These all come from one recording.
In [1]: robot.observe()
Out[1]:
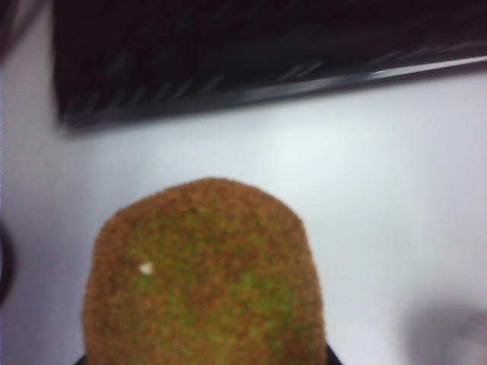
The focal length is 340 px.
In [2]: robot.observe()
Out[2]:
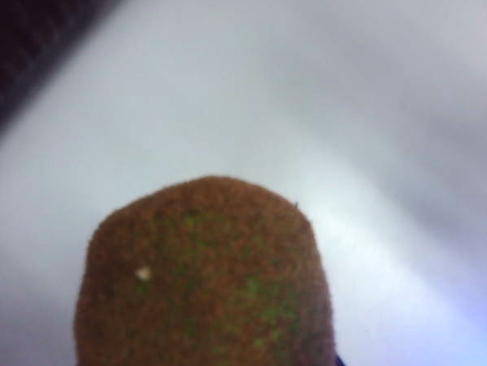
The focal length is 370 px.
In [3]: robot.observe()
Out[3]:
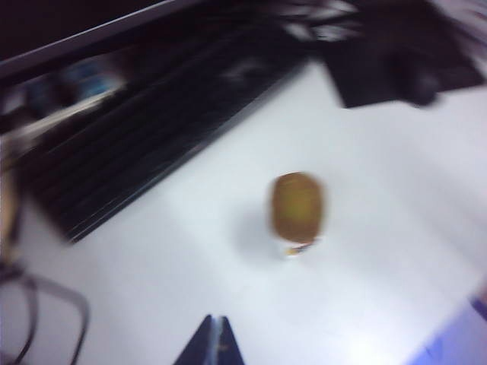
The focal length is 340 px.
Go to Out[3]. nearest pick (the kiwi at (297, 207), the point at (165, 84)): kiwi at (297, 207)
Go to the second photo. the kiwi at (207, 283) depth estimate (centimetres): 6.2
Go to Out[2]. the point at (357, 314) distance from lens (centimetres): 22.5
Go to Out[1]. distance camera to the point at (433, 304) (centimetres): 17.5
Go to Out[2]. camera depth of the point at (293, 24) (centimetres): 27.0
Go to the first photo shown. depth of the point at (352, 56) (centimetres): 19.2
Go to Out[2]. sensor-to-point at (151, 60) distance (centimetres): 25.4
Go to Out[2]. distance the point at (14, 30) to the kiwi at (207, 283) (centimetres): 22.0
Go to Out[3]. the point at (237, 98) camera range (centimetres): 47.2
